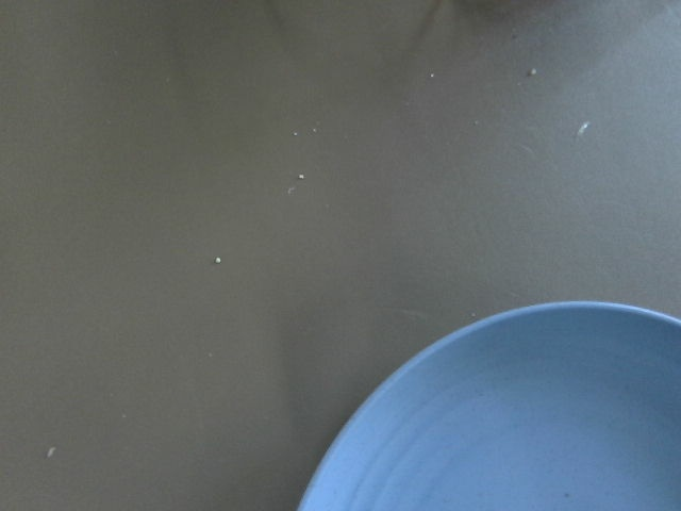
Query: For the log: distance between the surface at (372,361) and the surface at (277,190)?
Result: It comes to 81 mm.
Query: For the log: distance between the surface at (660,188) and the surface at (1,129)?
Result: It comes to 289 mm.
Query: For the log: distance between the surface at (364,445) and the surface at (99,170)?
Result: It comes to 150 mm.
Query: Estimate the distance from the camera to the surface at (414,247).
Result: Close to 211 mm.
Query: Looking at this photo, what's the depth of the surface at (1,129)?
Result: 199 mm, roughly.
